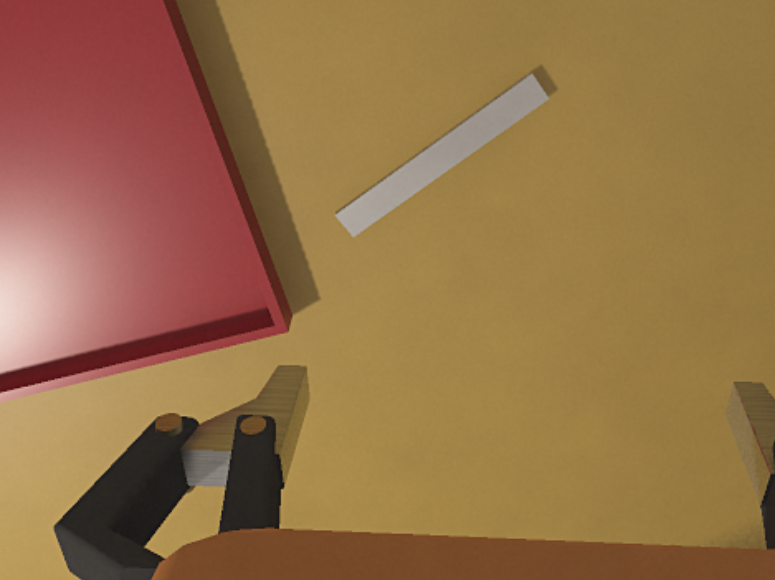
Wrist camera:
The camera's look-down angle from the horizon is 64°.
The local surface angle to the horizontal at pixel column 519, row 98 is 1°.
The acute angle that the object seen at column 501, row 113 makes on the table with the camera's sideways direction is 38°.
